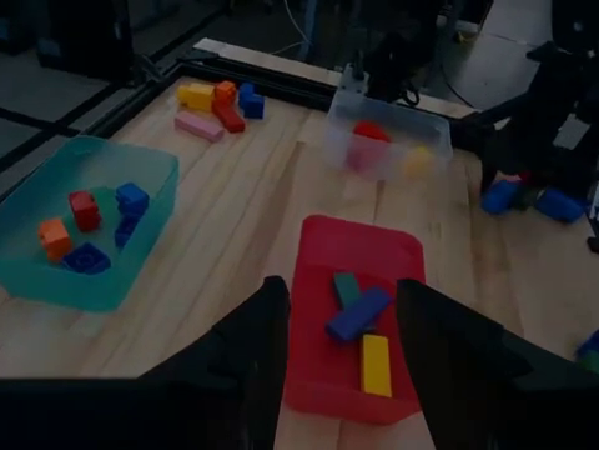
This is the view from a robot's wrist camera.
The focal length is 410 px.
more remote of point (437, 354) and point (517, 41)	point (517, 41)
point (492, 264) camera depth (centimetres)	51.0
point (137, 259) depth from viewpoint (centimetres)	40.9
